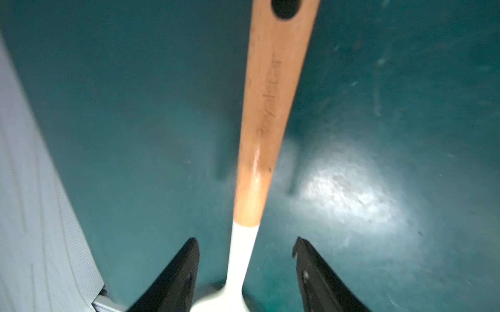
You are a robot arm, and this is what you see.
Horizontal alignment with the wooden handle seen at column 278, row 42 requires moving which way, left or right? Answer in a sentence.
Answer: Horizontally, the wooden handle seen at column 278, row 42 is offset from the gripper to the right.
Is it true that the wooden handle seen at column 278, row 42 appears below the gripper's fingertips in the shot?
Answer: No.
